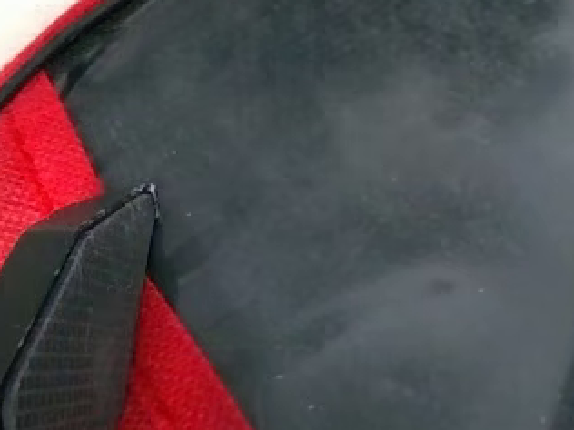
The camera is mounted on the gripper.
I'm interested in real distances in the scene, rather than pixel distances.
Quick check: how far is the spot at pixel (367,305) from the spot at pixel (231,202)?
around 2.6 cm
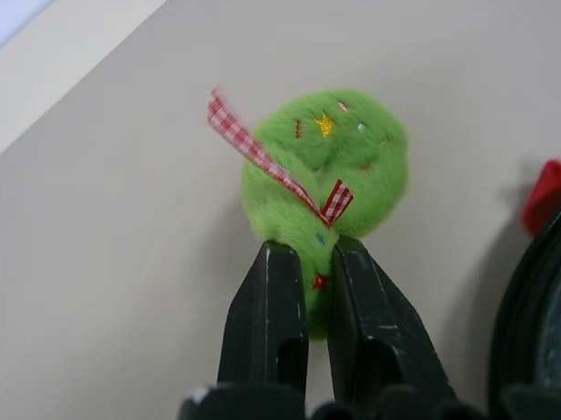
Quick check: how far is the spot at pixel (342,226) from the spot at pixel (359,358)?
around 4.3 cm
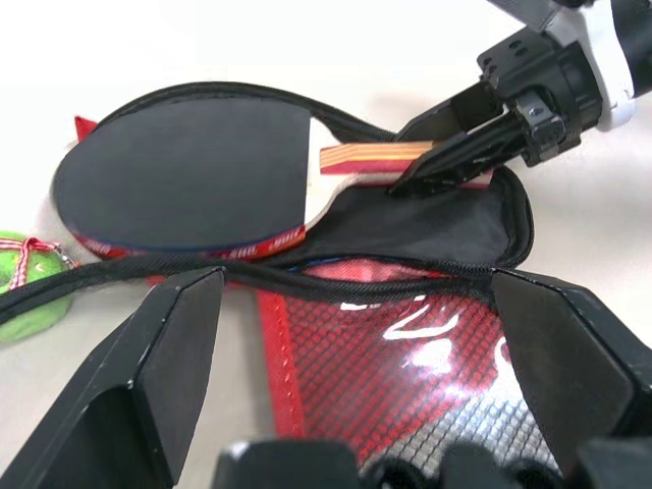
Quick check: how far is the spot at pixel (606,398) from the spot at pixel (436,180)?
around 15.9 cm
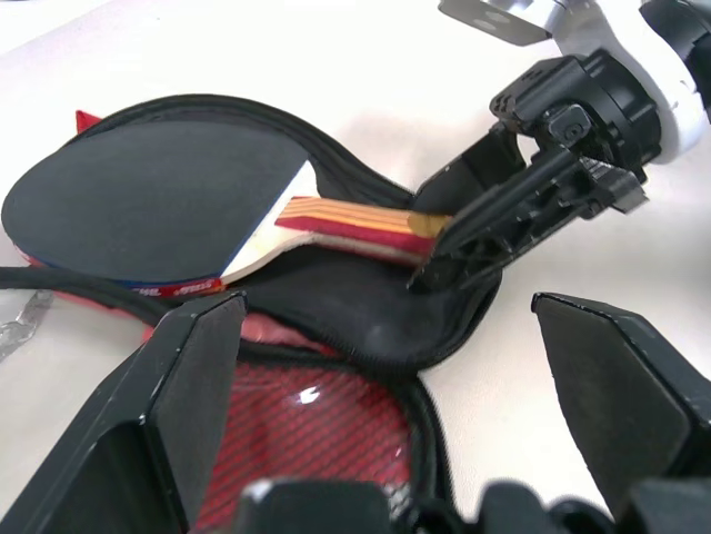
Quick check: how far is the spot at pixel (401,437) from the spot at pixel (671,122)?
around 15.4 cm
